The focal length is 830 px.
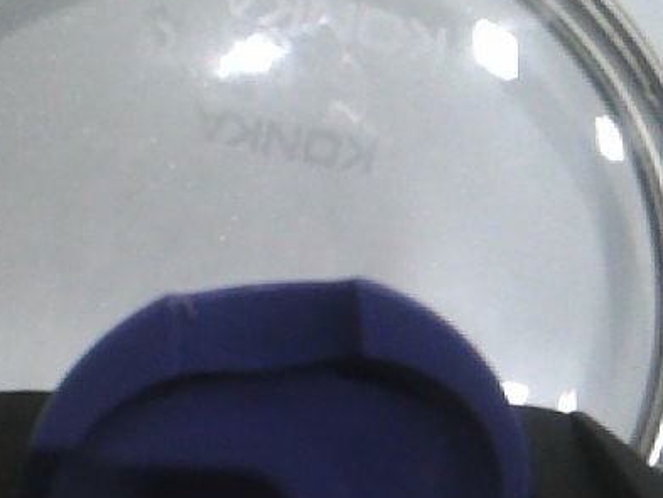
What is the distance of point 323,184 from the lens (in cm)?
16.2

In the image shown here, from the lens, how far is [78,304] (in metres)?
0.158

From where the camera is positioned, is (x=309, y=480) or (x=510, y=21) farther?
(x=510, y=21)

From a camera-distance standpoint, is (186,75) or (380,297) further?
(186,75)

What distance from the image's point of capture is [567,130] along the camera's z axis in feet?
0.546

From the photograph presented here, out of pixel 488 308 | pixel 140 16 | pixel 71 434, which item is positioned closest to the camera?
pixel 71 434

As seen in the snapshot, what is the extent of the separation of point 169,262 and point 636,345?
0.319 feet

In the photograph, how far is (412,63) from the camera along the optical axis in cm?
16.0

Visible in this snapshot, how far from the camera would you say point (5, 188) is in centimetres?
15.2

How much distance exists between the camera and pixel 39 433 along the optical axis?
0.076 metres

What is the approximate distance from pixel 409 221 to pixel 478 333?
0.027 metres

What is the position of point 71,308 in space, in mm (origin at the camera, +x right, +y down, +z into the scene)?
(-50, 11, 158)

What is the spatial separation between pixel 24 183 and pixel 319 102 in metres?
0.058

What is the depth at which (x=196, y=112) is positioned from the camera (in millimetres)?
155

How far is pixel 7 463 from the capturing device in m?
0.087

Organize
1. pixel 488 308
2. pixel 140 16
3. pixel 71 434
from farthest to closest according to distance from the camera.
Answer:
pixel 488 308
pixel 140 16
pixel 71 434

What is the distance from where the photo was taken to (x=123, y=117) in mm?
153

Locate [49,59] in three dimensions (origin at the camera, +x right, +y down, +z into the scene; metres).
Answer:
(-0.051, -0.035, 0.149)

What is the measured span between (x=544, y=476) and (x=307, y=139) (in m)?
0.085

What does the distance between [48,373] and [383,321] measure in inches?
4.01

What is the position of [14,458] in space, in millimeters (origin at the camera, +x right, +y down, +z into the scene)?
(-34, 23, 88)

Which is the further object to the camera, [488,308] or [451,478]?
[488,308]
